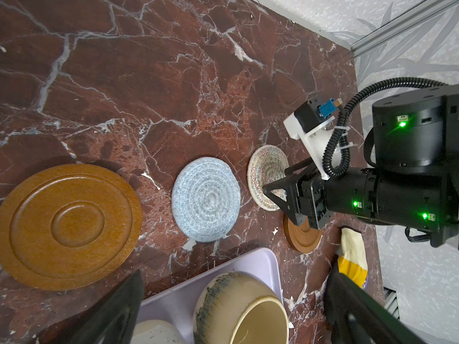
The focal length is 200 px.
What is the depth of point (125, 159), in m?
0.222
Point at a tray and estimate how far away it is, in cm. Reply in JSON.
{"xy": [170, 306], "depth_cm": 23.4}
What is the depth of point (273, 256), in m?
0.320
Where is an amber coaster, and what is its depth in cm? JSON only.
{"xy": [66, 232], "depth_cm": 18.4}
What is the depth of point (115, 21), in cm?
22.7
